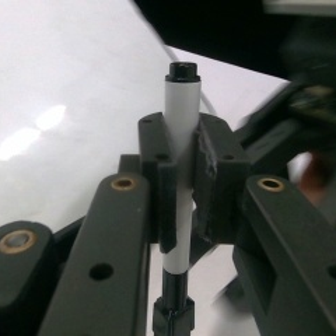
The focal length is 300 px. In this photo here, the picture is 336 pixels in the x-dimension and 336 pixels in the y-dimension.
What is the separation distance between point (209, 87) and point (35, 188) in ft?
0.99

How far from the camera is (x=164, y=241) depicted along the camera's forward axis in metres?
0.09

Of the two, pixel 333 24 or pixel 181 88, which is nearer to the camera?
pixel 181 88

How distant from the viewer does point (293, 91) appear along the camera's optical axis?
0.17 meters

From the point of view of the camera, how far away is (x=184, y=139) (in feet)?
0.34

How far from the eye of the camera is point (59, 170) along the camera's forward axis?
0.874 feet

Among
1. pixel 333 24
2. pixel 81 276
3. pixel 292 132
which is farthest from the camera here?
pixel 292 132

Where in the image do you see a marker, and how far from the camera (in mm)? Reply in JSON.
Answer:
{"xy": [181, 140], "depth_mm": 104}

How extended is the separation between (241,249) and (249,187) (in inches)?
0.79

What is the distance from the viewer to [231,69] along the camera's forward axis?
0.51 meters

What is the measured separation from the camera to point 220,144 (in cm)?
9.0

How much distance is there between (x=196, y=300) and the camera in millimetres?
234

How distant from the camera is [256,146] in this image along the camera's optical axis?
16.3cm

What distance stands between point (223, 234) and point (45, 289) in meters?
0.05

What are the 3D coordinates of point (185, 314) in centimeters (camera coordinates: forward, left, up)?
(13.6, -0.8, -6.5)

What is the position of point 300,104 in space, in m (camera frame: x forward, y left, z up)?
(0.164, -0.071, 0.034)

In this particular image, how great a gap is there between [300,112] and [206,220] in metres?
0.10

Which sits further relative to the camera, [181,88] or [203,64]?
[203,64]
